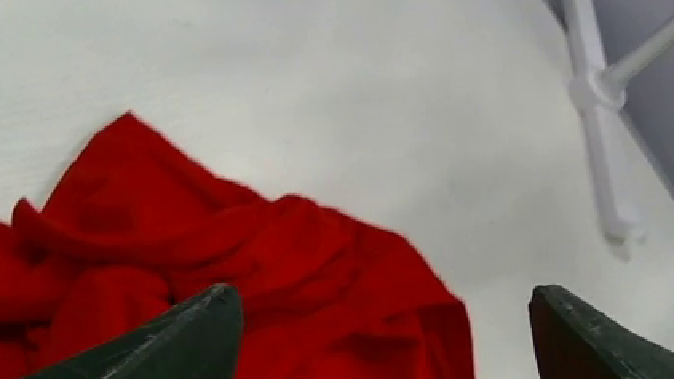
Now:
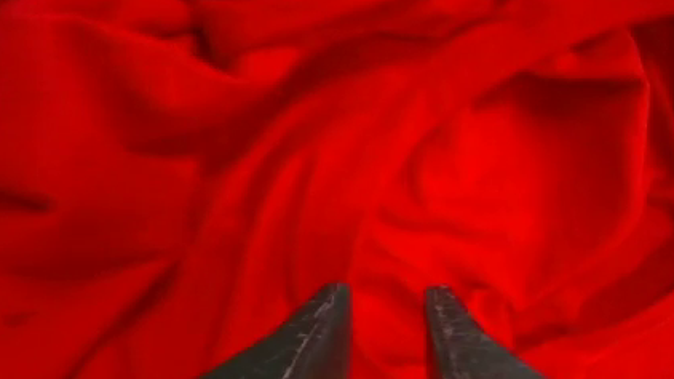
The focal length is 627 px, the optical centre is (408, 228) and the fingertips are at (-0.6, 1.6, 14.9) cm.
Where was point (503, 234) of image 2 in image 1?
out of view
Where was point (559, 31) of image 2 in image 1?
[375, 310]
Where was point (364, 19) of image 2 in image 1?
[267, 298]
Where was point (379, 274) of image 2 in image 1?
out of view
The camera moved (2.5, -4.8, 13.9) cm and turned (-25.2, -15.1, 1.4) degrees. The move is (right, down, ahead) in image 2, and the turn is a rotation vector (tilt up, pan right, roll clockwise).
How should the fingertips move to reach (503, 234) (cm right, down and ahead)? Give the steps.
Same point in image 1: out of view, so can't triangulate
Depth by eye ≈ 22.4 cm
Right of the camera = (x - centre x) * depth / focal length = (503 - 408) * 22.4 / 627 = 3.4 cm
Down from the camera = (y - centre y) * depth / focal length = (234 - 228) * 22.4 / 627 = 0.2 cm
From the fingertips = (right, down, depth) - fingertips = (3.4, 0.2, 22.4) - (-0.6, 1.6, 14.9) = (4.0, -1.4, 7.5) cm
Would the fingertips close on that exact spot? no
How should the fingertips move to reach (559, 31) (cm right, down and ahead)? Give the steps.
Same point in image 1: (375, 310)
Lens distortion: small, but there's too little parallax to triangulate reliably
Depth by eye ≈ 21.3 cm
Right of the camera = (x - centre x) * depth / focal length = (559 - 408) * 21.3 / 627 = 5.1 cm
Down from the camera = (y - centre y) * depth / focal length = (31 - 228) * 21.3 / 627 = -6.7 cm
From the fingertips = (right, down, depth) - fingertips = (5.1, -6.7, 21.3) - (-0.6, 1.6, 14.9) = (5.7, -8.3, 6.4) cm
Would the fingertips close on that exact spot? no
